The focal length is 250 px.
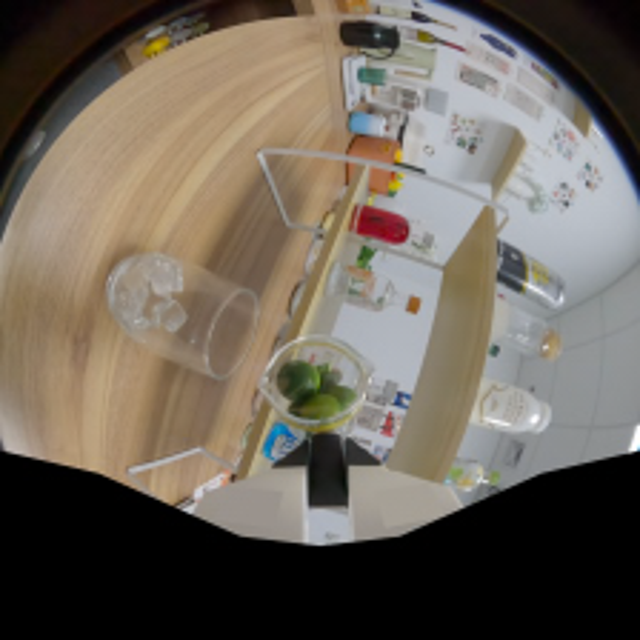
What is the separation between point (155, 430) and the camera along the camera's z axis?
260mm

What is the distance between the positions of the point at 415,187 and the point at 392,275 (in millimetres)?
1113

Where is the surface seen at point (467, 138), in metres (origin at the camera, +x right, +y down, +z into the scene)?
(0.599, -0.748, 0.655)

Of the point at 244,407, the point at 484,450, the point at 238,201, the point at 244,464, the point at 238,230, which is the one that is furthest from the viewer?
the point at 484,450

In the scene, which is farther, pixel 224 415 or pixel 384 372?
pixel 384 372

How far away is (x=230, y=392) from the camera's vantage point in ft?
1.534

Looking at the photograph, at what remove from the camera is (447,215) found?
118.7 cm

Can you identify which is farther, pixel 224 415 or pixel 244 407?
pixel 244 407

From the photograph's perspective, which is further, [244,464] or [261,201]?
[261,201]

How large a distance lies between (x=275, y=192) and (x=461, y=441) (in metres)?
0.430

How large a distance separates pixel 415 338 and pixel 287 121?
196.7 centimetres

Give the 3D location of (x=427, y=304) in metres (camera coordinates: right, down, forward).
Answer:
(0.947, -0.155, 2.070)

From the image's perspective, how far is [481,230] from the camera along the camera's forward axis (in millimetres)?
247

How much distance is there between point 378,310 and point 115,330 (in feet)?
0.860

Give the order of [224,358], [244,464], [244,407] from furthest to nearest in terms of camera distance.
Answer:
[244,407], [244,464], [224,358]

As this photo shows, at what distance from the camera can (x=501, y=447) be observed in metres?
1.608

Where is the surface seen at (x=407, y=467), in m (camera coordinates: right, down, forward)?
(0.105, 0.175, 0.251)

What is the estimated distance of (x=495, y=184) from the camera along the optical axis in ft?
2.447

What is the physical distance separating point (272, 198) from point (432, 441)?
0.422 metres

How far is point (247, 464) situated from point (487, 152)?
1.226 metres

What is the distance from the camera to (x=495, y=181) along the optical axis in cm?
74.5

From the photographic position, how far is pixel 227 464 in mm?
378

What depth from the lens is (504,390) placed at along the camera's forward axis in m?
0.196
